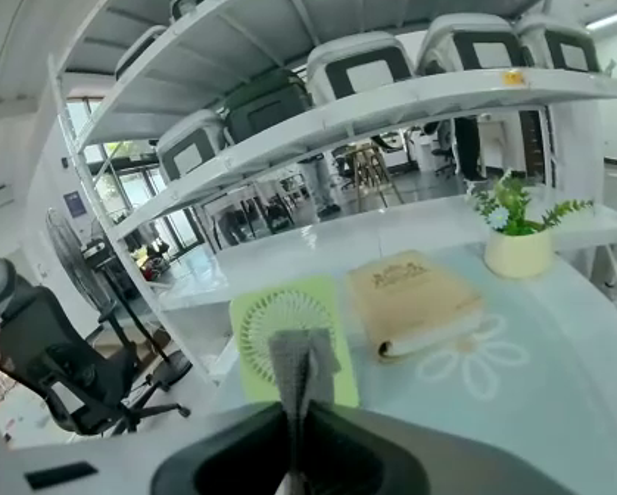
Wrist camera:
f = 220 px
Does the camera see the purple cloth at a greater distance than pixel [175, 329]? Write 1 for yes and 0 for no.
Purple cloth not found
Pixel [386, 367] nearer to the lens than pixel [270, 161]? Write 1 for yes and 0 for no.
1
Straight-line distance, pixel [284, 386] to pixel [413, 168]? Report lengths in mm. Just the number.
5822
Pixel [234, 124] or the grey cloth: which one is farther away from the camera?
pixel [234, 124]
